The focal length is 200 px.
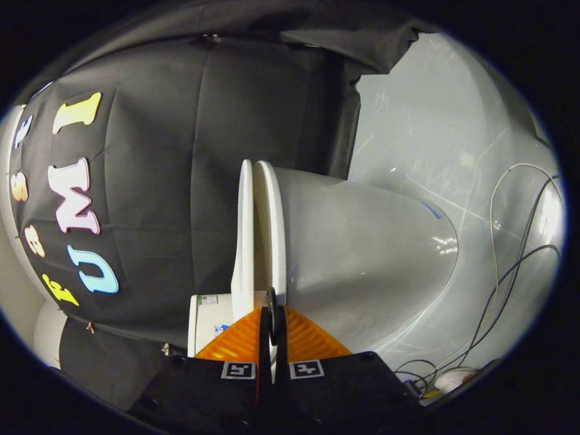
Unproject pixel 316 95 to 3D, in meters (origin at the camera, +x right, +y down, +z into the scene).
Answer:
(0.101, -0.483, 0.578)

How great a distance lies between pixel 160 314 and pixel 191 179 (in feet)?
2.754

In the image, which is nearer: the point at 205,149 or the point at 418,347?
the point at 418,347

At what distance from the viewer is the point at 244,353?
7.4cm

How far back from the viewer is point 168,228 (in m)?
0.639

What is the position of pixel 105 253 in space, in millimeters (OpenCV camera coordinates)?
(-804, 175, 594)

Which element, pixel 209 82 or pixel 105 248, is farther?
pixel 105 248

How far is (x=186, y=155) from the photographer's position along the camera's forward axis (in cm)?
56.0

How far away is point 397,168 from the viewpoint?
406 millimetres

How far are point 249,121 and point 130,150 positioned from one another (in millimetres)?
425

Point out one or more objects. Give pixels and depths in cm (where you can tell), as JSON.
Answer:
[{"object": "booth wall", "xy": [169, 179], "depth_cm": 57.6}, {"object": "toilet lid", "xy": [244, 241]}, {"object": "rounded seat ring", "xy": [271, 229]}, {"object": "floor", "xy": [429, 131], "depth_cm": 29.8}, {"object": "white tank", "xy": [210, 319]}, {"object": "toilet bowl", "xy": [367, 253]}]

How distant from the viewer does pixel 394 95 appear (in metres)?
0.374

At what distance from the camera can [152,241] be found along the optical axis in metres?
0.640

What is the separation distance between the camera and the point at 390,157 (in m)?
0.428

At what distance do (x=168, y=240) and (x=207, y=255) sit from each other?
16.7cm

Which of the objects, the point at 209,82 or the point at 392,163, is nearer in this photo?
the point at 392,163

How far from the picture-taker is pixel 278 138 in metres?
0.615

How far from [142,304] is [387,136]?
4.186 feet
